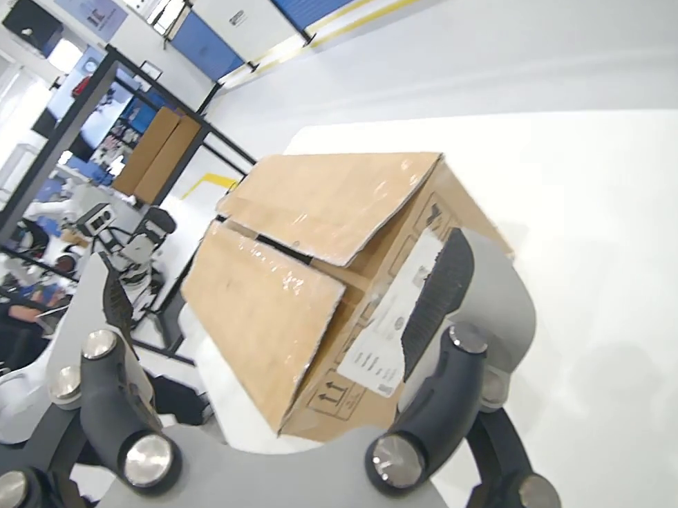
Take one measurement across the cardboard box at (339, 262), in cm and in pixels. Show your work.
Actual size: about 24.5 cm
Edges: (248, 394), (415, 153)
Apparent size = sqrt((415 - 248)^2 + (394 - 153)^2) = 293 px
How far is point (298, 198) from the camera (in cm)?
36.0
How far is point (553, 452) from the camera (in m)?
0.24
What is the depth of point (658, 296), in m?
0.24
